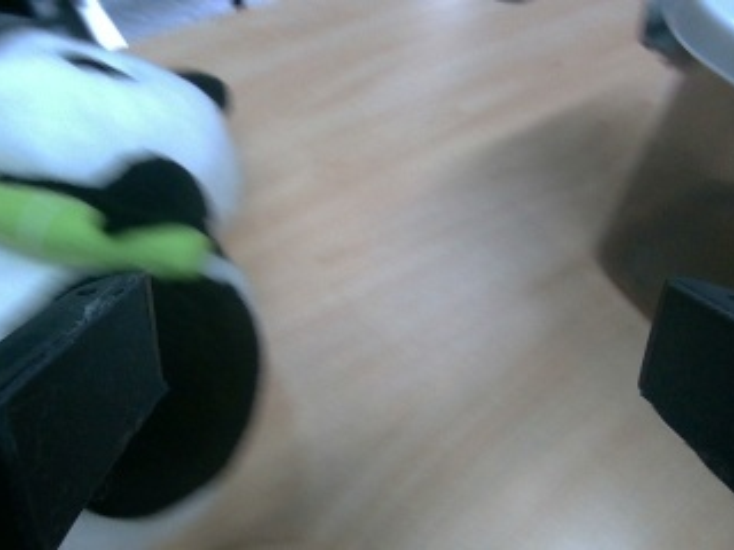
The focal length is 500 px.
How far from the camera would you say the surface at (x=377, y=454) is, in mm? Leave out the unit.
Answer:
209
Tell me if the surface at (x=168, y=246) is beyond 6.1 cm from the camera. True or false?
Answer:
true
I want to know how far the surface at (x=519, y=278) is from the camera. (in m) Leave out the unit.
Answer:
0.261
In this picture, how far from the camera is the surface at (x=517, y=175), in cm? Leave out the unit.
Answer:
30.3
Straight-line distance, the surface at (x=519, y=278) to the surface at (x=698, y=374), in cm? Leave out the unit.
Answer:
18.5
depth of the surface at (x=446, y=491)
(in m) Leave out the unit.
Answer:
0.202
